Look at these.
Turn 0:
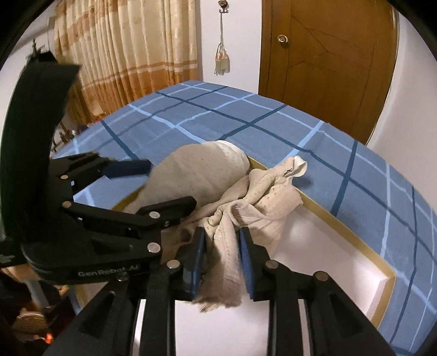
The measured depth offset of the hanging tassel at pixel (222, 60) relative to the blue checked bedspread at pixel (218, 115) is 22 inches.
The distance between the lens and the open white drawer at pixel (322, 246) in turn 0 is 6 inches.
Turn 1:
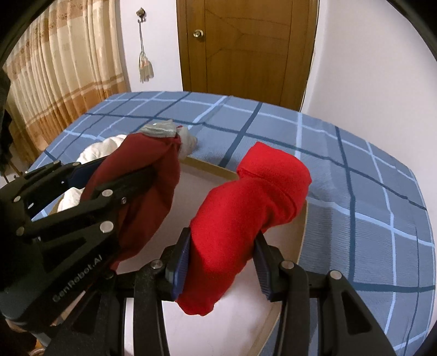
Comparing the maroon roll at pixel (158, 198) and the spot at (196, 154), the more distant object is the spot at (196, 154).
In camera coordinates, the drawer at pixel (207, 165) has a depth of 8 inches.
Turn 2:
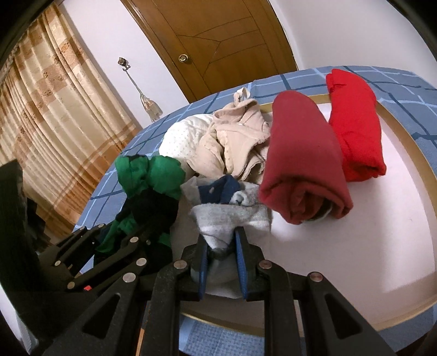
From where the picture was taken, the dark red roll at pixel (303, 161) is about 3 inches away.
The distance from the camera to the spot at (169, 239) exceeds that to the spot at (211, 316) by 2 inches.
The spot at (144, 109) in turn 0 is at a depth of 15 inches.
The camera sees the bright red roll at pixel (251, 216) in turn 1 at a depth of 4 inches.
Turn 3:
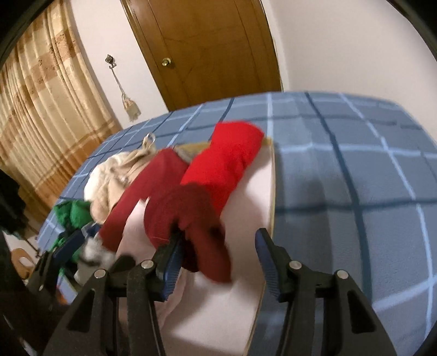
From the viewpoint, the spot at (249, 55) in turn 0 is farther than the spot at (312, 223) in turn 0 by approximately 26 inches.
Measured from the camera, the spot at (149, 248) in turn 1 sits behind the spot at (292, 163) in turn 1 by 2 inches.
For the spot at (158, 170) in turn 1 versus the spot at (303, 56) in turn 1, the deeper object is the spot at (303, 56) in turn 1.
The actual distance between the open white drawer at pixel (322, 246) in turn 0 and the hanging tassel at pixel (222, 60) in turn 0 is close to 47 inches.
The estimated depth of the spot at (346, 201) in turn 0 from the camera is 8 inches.
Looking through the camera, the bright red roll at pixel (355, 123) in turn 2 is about 4 inches away.
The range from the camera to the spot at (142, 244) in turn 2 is 4 inches.
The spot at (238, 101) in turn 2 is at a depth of 8 inches.
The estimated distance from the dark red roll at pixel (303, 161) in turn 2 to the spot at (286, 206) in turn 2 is 1 inch.
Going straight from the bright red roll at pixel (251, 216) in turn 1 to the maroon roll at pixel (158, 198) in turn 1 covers 3 inches.
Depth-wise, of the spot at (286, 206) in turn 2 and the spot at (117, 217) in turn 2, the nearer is the spot at (286, 206) in turn 2.
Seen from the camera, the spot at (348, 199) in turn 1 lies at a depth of 8 inches.
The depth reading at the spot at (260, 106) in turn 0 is 15 inches.
